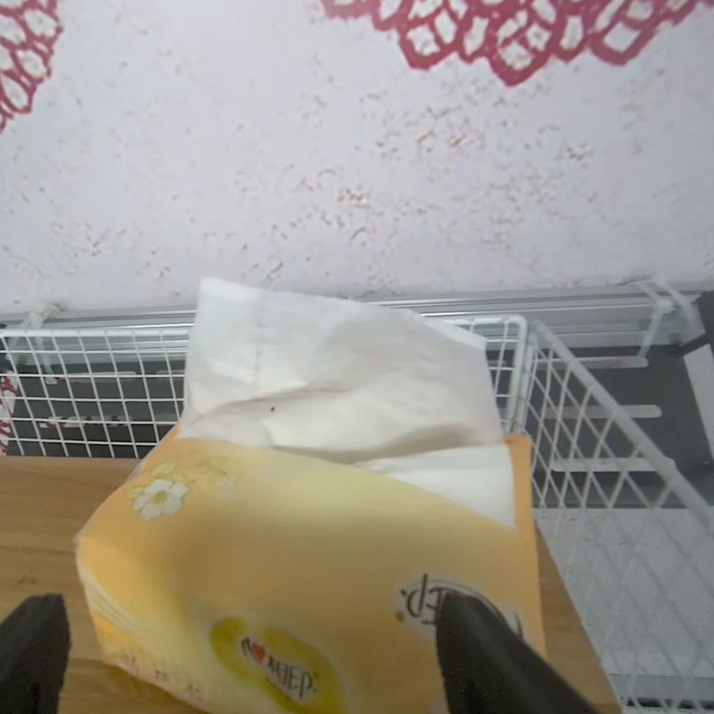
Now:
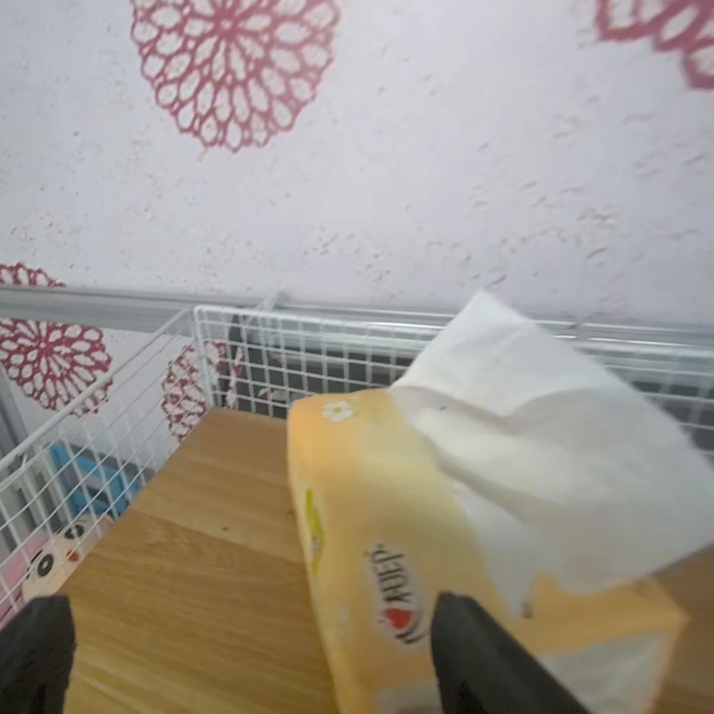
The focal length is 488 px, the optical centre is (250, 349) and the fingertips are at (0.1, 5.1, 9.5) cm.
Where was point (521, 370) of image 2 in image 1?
[287, 347]
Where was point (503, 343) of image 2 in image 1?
[260, 323]
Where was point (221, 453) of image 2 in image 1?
out of view
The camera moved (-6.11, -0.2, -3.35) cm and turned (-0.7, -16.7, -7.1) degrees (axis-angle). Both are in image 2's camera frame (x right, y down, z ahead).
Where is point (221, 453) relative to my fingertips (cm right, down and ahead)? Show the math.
Match in image 1: out of view, so can't triangulate
Estimated depth ≈ 29.5 cm
Right of the camera ≈ -1.8 cm
Down from the camera ≈ 5.8 cm
Offset = (right, down, depth) − fingertips = (-1.8, 5.8, 29.5) − (0.1, 5.1, 9.5) = (-1.9, 0.7, 20.0) cm
Is that point where the fingertips would close? no
